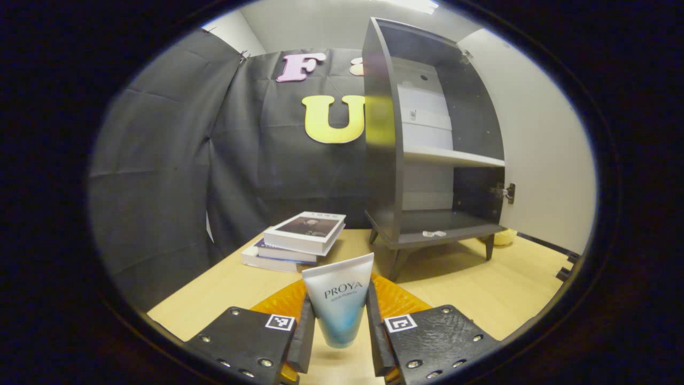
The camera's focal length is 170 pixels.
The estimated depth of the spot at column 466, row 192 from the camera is 597 mm.
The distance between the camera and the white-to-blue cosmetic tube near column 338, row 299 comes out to 97 mm.
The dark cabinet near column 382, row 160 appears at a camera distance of 467 mm.
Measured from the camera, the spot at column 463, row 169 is 608 mm away.
